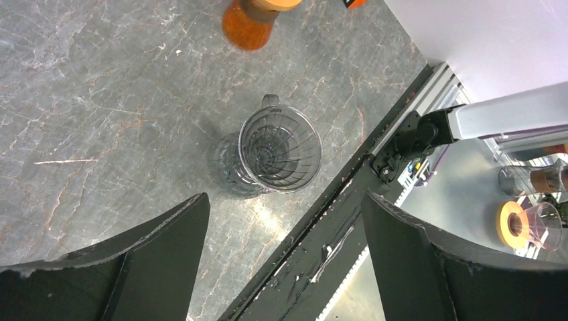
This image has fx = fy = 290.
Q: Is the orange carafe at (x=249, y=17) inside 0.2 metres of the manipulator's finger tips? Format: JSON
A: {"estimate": false}
